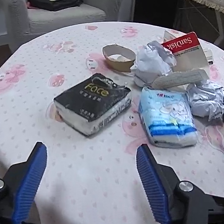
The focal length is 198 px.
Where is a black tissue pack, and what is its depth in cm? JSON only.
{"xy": [92, 102], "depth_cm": 19.9}
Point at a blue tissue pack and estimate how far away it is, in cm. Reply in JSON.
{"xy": [169, 117], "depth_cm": 18.7}
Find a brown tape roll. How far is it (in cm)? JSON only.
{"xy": [119, 57], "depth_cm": 29.2}
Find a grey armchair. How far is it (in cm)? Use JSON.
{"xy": [66, 20], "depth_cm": 104.7}
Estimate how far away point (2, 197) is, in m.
0.068
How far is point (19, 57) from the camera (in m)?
0.319
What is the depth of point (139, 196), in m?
0.142
